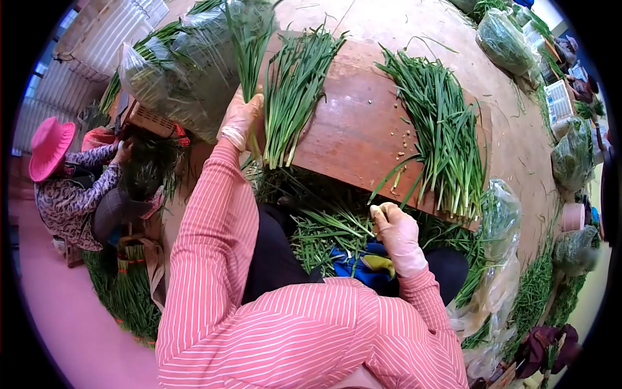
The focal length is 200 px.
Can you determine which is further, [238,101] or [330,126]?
[330,126]

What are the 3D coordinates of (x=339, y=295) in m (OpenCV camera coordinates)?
(0.037, 0.141, 0.261)

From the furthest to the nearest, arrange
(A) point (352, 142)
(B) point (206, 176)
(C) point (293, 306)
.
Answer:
(A) point (352, 142)
(B) point (206, 176)
(C) point (293, 306)

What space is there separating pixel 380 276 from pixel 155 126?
1066mm

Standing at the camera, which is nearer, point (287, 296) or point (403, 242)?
point (287, 296)

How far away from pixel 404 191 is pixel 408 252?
0.181 m

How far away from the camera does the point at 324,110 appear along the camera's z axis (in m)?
0.453

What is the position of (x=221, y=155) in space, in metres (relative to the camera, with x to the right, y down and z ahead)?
(-0.147, -0.066, 0.288)

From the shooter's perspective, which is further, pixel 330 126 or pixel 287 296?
pixel 330 126

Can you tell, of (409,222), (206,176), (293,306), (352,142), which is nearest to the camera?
(293,306)

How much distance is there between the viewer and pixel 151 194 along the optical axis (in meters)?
0.821

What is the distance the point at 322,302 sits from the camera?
235 mm

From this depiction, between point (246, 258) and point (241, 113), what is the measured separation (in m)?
0.255

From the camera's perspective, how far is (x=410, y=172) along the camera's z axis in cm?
43.5

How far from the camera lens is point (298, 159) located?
458 millimetres

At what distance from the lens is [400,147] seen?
0.438 meters

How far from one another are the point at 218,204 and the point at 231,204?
3.5cm

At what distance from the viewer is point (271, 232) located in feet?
1.245

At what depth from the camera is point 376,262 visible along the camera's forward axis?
0.486 m

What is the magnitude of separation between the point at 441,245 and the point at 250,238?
2.274ft

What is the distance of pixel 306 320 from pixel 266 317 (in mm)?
47

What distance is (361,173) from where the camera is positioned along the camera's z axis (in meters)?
0.445

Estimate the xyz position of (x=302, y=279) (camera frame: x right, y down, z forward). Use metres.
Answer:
(-0.025, 0.181, 0.410)
